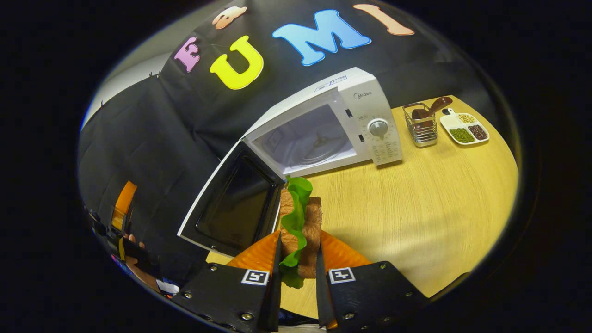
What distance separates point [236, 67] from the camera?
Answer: 51.4 centimeters, roughly.
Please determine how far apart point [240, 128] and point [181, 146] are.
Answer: Somewhere around 64.2 centimeters.
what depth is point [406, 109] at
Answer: Maybe 32.8 centimeters.
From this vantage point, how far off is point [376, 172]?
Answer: The depth is 33.6 centimeters.
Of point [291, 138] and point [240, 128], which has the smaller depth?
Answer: I'd say point [291, 138].
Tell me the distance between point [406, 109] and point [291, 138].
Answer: I'd say 43.8 centimeters.
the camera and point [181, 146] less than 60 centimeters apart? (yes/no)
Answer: No
